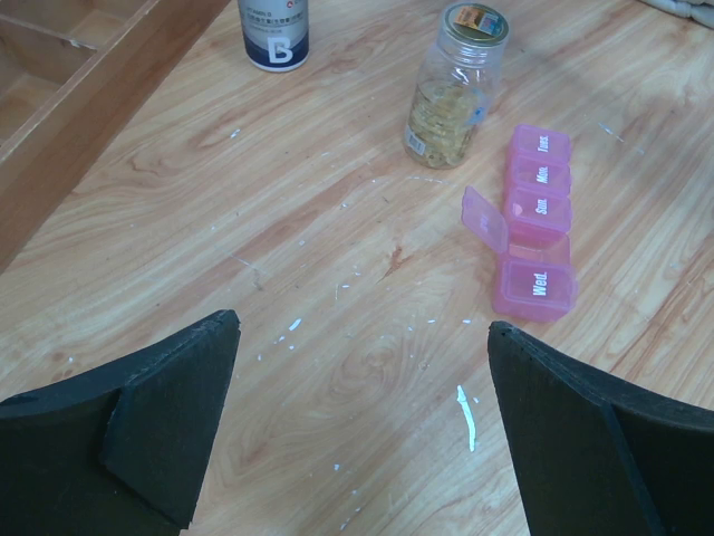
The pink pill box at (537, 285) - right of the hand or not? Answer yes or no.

Yes.

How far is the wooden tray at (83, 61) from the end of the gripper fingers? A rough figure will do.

274 mm.

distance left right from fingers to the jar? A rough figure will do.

Right by 51 mm.

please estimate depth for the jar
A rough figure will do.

245 mm.

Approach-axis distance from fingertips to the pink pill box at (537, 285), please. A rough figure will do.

71 mm.

